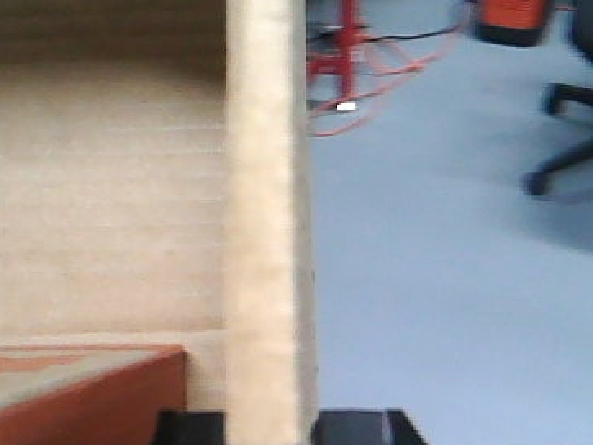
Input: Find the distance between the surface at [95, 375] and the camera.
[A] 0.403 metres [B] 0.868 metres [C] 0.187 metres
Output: C
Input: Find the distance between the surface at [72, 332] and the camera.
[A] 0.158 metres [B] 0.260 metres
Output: B
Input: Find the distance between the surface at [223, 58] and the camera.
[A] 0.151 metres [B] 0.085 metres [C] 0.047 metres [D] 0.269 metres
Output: D
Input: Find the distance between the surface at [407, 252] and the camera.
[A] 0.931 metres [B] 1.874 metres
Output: B
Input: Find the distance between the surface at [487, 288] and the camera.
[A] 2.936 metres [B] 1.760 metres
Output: B
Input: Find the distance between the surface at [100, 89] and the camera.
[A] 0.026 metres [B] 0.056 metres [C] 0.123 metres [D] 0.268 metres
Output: D
